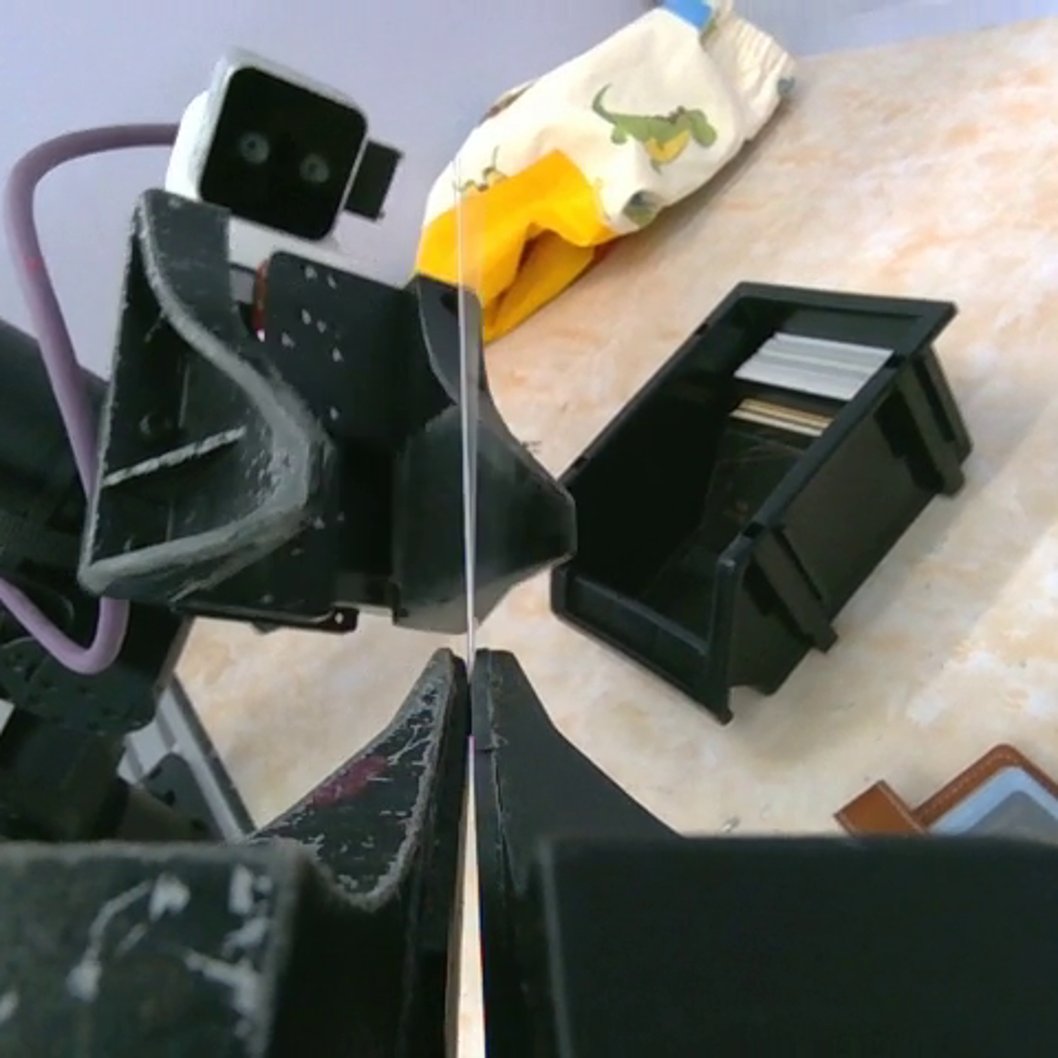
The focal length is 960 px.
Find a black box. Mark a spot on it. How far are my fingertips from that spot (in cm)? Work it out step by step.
Where the fingertips would meet: pixel (477, 667), depth ≈ 14.9 cm
Black box: pixel (726, 594), depth ≈ 35.1 cm
Forward = object depth − fingertip depth = 35.1 − 14.9 = 20.2 cm
Right of the fingertips ≈ 8.6 cm
Down from the fingertips ≈ 0.1 cm
Total distance = √(forward² + right² + down²) = √(20.2² + 8.6² + 0.1²) = 22.0 cm
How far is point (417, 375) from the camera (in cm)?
24.9
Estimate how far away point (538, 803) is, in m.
0.086
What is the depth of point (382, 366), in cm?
26.2
